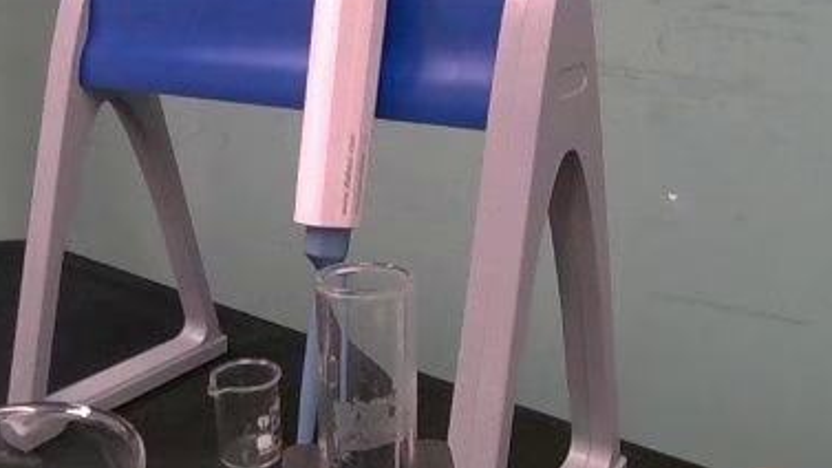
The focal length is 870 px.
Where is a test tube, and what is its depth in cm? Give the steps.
Position in the image: (363, 299)
Endpoints: (324, 457), (414, 455)
Apparent span = √((414 − 324)² + (457 − 455)²) = 90 px
Physical span ≈ 1.6 cm
Depth = focal length × physical span ÷ apparent span = 870 × 1.6 ÷ 90 = 15.5 cm
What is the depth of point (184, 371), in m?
0.59
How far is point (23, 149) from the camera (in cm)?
139.3
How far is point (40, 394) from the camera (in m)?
0.50
